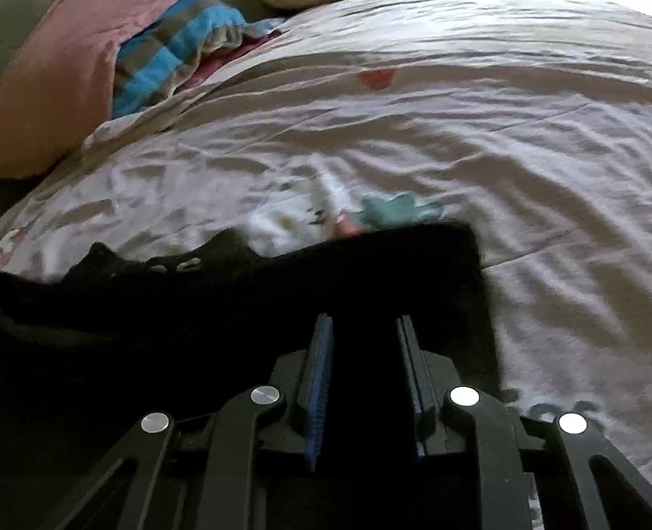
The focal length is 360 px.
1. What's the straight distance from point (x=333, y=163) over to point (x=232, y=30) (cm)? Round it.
71
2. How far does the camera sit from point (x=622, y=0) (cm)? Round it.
60
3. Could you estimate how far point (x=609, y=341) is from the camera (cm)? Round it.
12
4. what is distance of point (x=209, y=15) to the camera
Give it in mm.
639
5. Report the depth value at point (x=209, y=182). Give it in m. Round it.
0.31
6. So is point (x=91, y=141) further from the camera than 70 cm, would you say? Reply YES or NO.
NO
